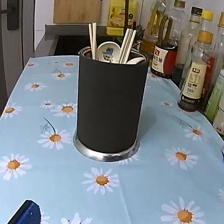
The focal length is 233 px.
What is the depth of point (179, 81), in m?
0.671
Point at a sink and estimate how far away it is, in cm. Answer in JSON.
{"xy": [66, 37], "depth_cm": 110.8}
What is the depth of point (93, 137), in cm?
37.0
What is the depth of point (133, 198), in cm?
32.7
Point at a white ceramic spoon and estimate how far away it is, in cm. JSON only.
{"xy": [107, 52], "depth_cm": 37.8}
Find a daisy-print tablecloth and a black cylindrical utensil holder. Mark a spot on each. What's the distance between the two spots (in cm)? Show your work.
Daisy-print tablecloth: pixel (96, 207), depth: about 30.7 cm
Black cylindrical utensil holder: pixel (110, 105), depth: about 33.4 cm
Difference across the image: about 14.3 cm
Depth difference = 33.4 - 30.7 = 2.7 cm
Total distance = sqrt(difference across the image^2 + depth difference^2) = sqrt(14.3^2 + 2.7^2) = 14.6 cm
